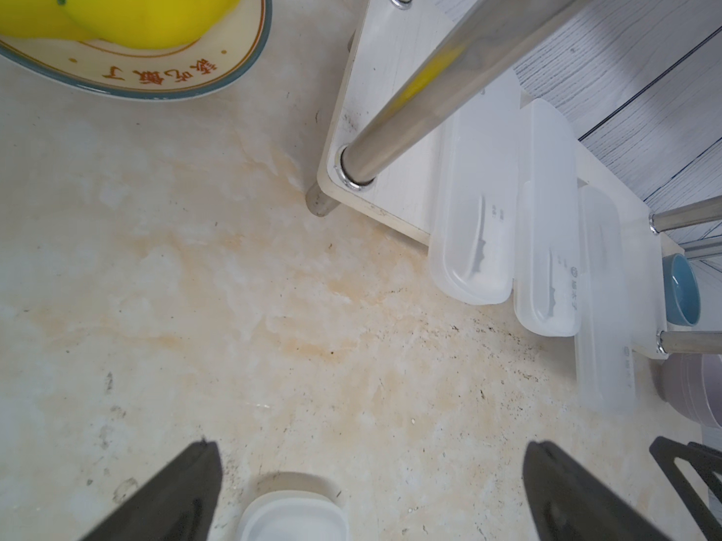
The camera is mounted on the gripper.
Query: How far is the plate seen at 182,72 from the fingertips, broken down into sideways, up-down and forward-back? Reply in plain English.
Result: The arm brings its fingertips to the plate seen at 182,72 by translating the gripper 4.7 inches left, 3.8 inches up and 7.4 inches forward.
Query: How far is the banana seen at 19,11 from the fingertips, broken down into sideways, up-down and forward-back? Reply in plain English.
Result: The arm brings its fingertips to the banana seen at 19,11 by translating the gripper 6.4 inches left, 4.6 inches up and 5.0 inches forward.
